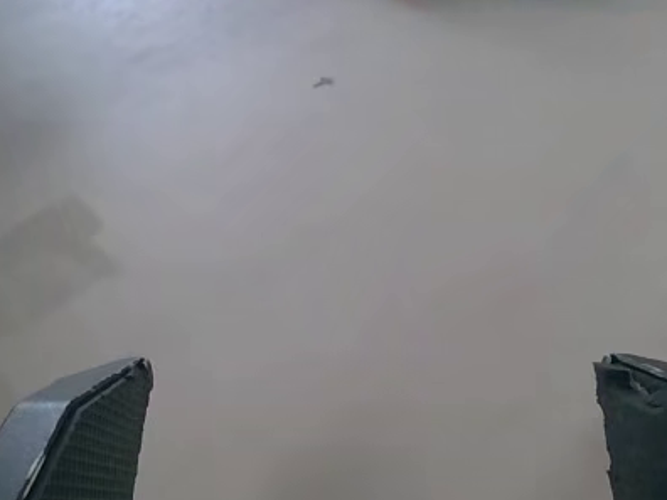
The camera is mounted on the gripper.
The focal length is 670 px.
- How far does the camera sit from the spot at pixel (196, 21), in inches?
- Approximately 13.8 in
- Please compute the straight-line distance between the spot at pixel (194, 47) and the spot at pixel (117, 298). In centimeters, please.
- Approximately 16.3 cm
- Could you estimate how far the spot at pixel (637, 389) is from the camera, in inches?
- Approximately 3.5 in
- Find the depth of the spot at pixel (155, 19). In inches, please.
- Approximately 14.2 in
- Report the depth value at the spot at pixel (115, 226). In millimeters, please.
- Approximately 245 mm
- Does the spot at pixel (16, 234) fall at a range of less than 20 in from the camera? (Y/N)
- Y
